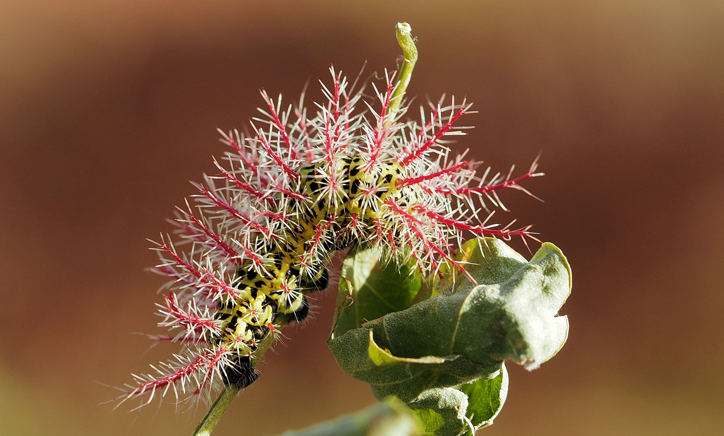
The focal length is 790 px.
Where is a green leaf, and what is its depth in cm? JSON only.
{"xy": [465, 328], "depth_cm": 9.6}
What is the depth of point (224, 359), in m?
0.121
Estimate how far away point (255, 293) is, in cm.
12.4
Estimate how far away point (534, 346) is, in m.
0.091
